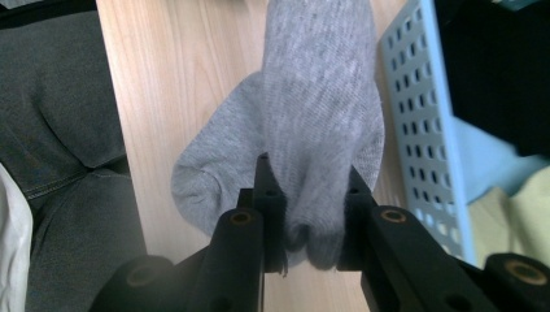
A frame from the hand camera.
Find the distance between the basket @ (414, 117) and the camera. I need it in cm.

approx. 17.4 centimetres

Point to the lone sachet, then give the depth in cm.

I can't answer that: there isn't a lone sachet in the photo.

